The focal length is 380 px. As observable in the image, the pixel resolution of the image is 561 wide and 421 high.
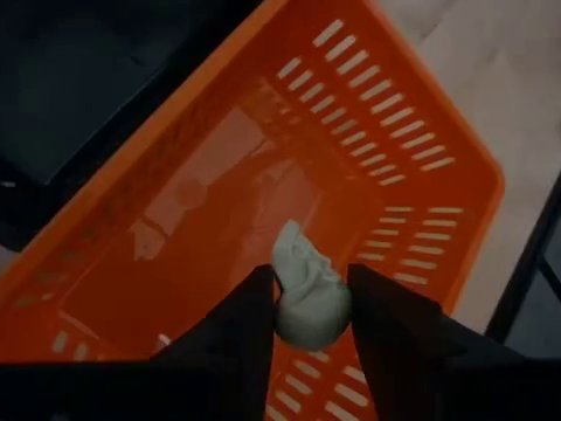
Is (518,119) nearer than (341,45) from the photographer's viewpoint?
No

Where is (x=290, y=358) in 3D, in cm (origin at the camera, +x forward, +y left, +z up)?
(16.8, -0.4, -6.6)

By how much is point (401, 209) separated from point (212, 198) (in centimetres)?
9.1

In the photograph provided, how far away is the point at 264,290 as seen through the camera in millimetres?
83

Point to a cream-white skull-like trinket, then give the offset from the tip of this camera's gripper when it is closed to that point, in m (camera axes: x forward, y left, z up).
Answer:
(307, 296), offset (-0.016, 0.004, -0.001)

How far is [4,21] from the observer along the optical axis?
12.8cm

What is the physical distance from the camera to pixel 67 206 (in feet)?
0.271

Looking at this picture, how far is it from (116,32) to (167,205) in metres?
0.068

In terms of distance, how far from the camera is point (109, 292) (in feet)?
0.446

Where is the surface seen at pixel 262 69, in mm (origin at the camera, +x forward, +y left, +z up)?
(165, 8, 61)

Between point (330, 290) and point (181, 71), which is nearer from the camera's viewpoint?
point (330, 290)

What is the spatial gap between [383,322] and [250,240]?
3.69 inches

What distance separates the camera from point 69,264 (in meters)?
0.125

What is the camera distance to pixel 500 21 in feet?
0.853

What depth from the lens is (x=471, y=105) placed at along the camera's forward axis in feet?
0.783

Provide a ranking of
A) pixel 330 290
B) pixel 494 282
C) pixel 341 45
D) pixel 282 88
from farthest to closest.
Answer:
pixel 494 282, pixel 282 88, pixel 341 45, pixel 330 290

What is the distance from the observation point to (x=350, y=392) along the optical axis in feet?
0.462
